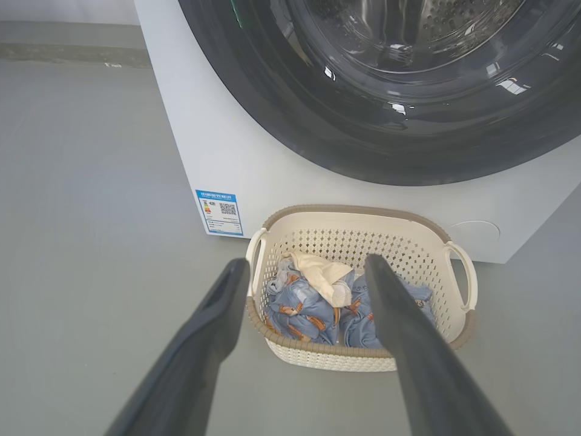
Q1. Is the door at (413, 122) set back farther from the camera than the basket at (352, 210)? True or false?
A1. False.

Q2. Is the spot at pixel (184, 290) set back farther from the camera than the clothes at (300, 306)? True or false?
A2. True.

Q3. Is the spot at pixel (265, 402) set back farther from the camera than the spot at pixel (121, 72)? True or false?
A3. False.

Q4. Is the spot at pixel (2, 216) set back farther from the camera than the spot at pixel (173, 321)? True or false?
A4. True.

